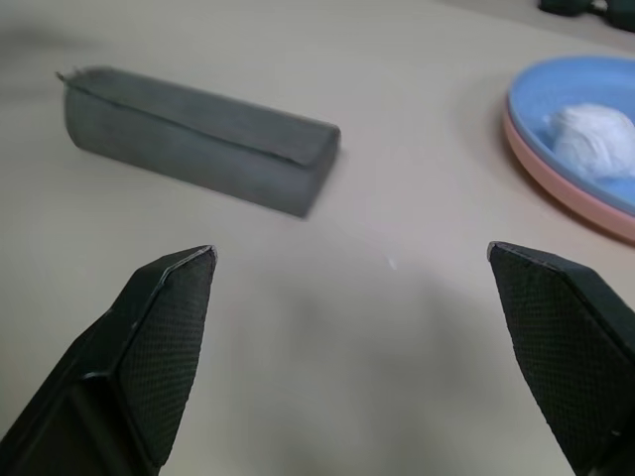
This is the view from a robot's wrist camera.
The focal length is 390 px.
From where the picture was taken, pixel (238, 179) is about 21.5 centimetres away.
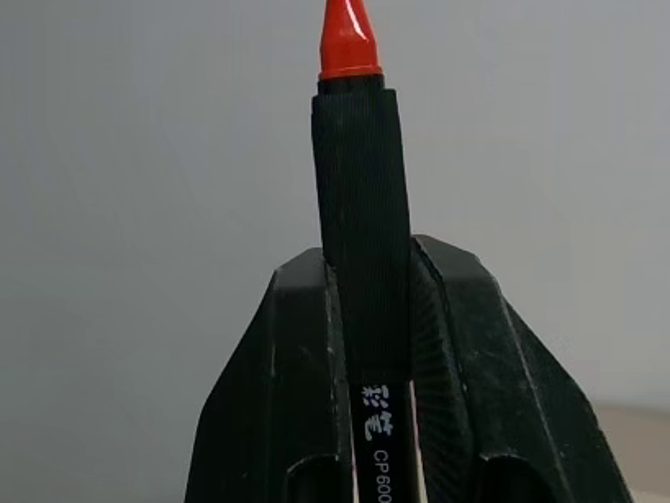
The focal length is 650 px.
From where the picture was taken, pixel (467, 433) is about 6.2 centimetres away.
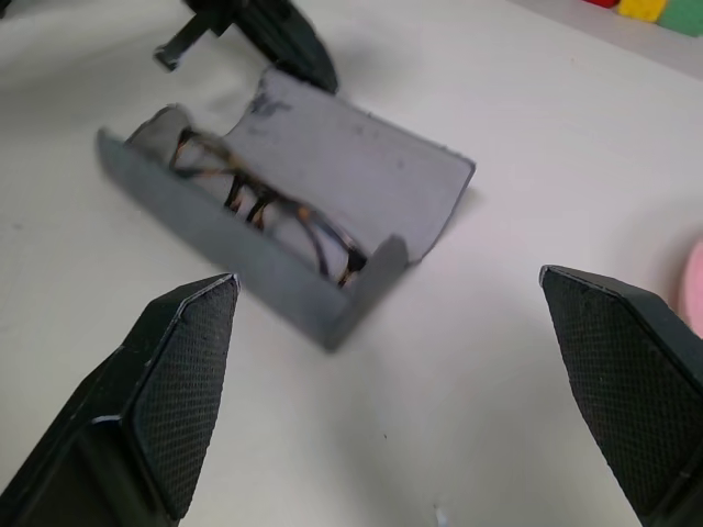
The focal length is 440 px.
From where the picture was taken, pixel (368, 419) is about 16.2 centimetres away.
